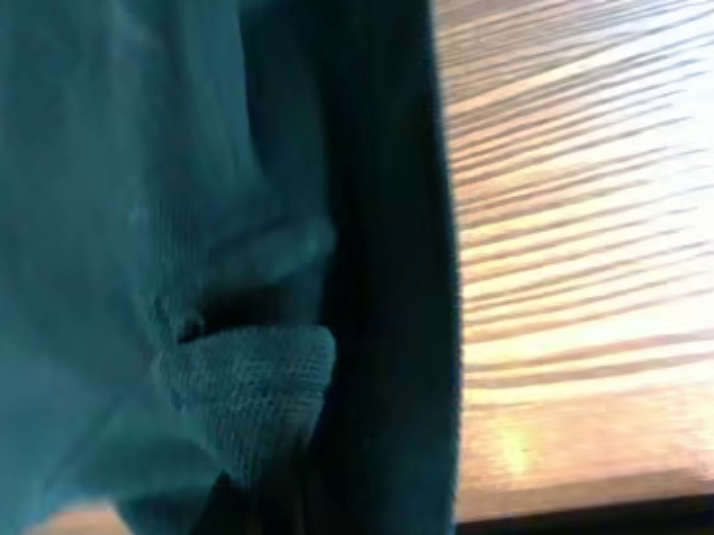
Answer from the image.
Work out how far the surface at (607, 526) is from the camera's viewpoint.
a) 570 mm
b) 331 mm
b) 331 mm
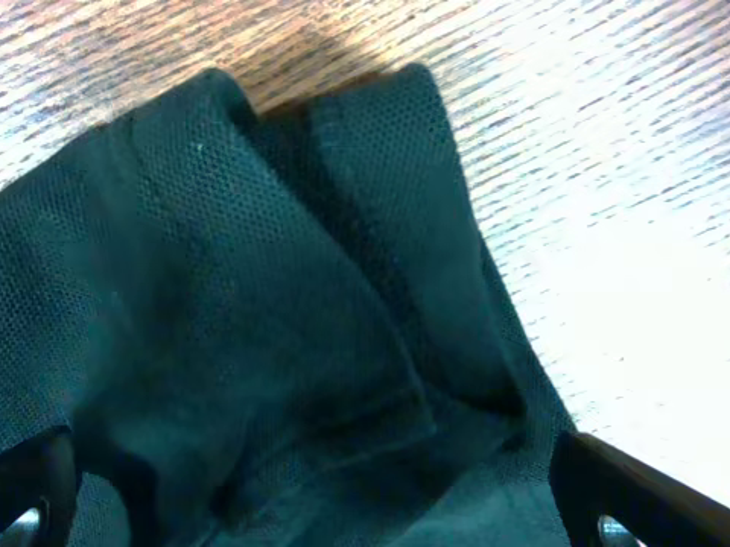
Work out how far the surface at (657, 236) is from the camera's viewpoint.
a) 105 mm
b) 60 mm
a) 105 mm
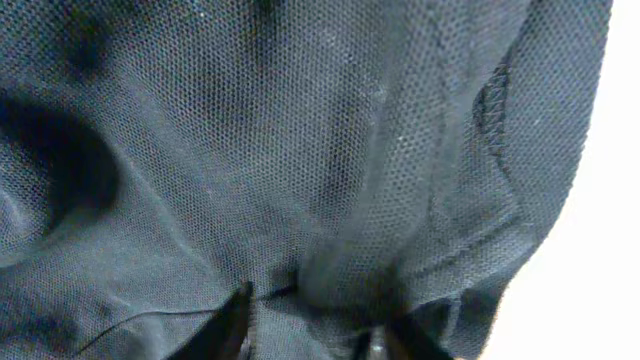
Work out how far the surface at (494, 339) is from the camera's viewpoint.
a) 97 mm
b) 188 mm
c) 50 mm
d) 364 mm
a) 97 mm
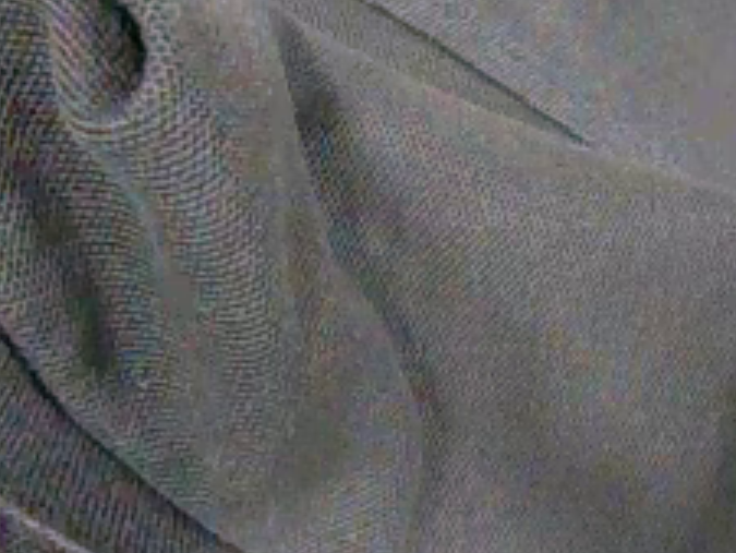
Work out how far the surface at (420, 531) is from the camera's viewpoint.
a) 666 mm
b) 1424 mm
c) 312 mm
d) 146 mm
d) 146 mm
